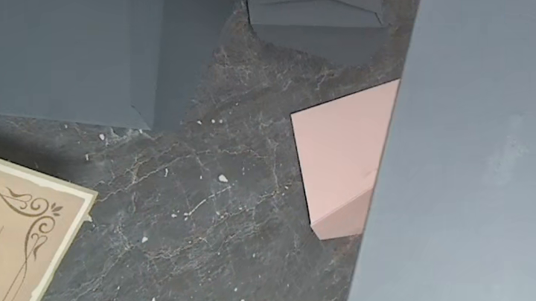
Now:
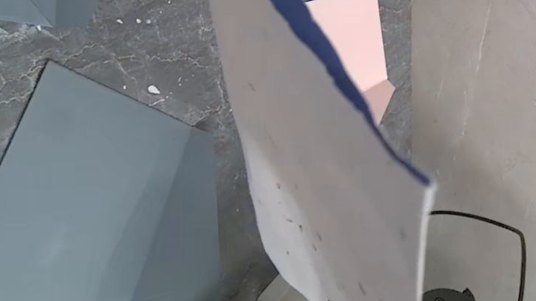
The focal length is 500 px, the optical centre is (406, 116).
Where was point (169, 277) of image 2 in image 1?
out of view
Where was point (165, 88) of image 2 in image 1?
[232, 176]
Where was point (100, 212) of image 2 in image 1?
[179, 286]
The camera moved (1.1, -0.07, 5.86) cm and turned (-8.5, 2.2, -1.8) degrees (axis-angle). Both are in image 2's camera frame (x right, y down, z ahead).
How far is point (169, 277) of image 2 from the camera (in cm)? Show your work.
Match in image 1: out of view, so can't triangulate
Estimated depth ≈ 38.2 cm
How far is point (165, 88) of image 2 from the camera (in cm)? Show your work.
Match in image 1: (232, 176)
Lens distortion: small
Corrected for the turn = (232, 176) rotated by (8.5, -2.2, 1.8) degrees = (211, 96)
Shift in x = 211 - 165 = 46 px
Pixels from centre = 211 - 406 = -195 px
Depth = (focal length * move right - pixels from centre * move ahead) / shift = (500 * 1.1 - (-195) * 5.86) / 46 = (550 - (-1142.7)) / 46 = 1692.7 / 46 = 36.8 cm
